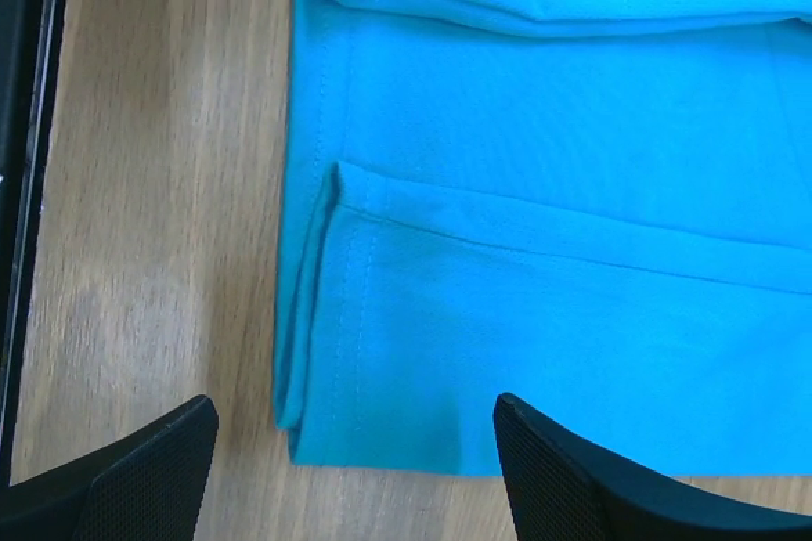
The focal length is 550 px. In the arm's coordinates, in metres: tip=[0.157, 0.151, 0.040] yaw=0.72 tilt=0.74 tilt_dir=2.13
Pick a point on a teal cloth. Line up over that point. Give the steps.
Teal cloth: pixel (565, 224)
Where the gripper would land: (342, 385)
Error right in the picture ≈ 0.075 m
Error up in the picture ≈ 0.050 m
Picture right, in the arm's axes = (cos(yaw), sin(yaw)) = (cos(0.72), sin(0.72)) = (0.752, 0.659)
Picture up, in the arm's axes = (-sin(yaw), cos(yaw)) = (-0.659, 0.752)
Move = error right × picture right + error up × picture up = 0.075 × (0.752, 0.659) + 0.050 × (-0.659, 0.752) = (0.023, 0.087) m
Target = tip + move = (0.157, 0.151) + (0.023, 0.087) = (0.180, 0.238) m
Length of the move = √(0.023² + 0.087²) = 0.090 m
Lined up before moving (within 0.02 m)? 0.090 ≥ 0.02, so no
